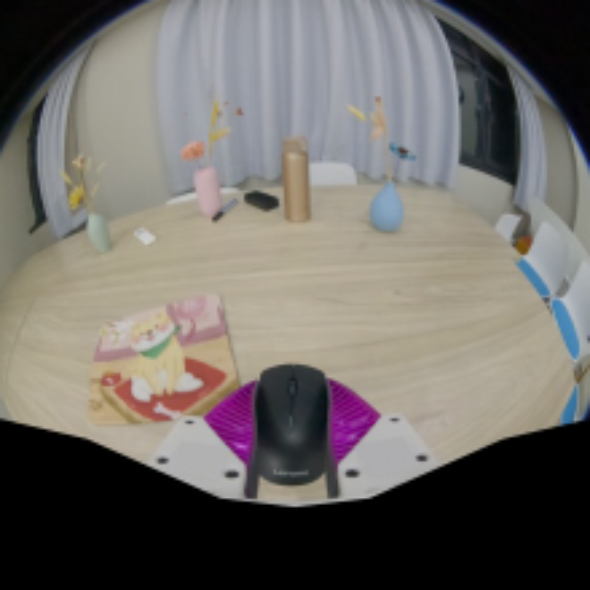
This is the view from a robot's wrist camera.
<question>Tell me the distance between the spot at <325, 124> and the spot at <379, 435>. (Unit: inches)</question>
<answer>Approx. 50.1 inches.</answer>
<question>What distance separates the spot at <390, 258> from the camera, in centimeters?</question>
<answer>Approx. 45.7 centimeters.</answer>
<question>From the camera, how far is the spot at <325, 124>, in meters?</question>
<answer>Approx. 0.950 meters.</answer>
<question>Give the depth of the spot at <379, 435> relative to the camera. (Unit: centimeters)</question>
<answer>Approx. 8.0 centimeters.</answer>
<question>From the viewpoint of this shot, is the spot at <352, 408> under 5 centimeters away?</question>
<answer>No.</answer>
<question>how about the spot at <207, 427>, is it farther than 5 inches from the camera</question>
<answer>No.</answer>
